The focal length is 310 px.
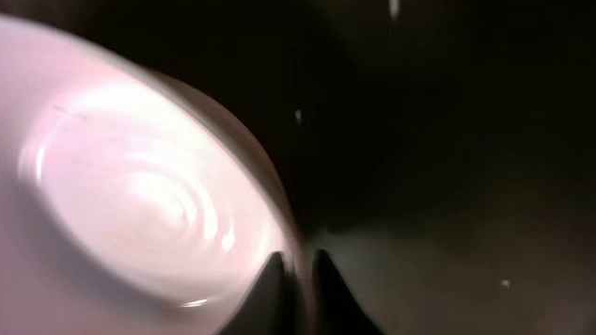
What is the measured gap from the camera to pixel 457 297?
11.2cm

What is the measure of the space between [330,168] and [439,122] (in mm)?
36

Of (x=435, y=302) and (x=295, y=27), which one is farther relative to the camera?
(x=435, y=302)

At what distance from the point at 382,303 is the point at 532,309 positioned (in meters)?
0.052

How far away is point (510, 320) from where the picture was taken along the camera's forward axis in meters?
0.112

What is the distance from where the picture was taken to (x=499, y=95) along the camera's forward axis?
8.8cm

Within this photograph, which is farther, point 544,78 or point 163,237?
point 163,237

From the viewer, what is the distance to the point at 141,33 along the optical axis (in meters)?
0.097

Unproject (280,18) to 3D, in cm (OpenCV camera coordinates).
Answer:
(-0.5, -4.3, 8.8)

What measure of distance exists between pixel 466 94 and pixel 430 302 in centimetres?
7.6

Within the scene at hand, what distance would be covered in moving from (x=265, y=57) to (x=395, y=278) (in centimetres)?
9.0

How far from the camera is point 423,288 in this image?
112 mm

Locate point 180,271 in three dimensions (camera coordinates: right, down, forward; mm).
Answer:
(-49, 43, 125)

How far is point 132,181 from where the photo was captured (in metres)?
0.114

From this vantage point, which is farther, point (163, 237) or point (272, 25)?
point (163, 237)

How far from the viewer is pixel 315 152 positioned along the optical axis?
10.2 cm

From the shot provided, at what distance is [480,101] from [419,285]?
0.221ft

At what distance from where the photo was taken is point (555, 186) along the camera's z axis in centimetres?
9.4

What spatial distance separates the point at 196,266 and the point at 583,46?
145 mm

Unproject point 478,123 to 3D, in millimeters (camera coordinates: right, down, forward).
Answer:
(54, -13, 91)

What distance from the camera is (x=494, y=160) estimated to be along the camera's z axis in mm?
94
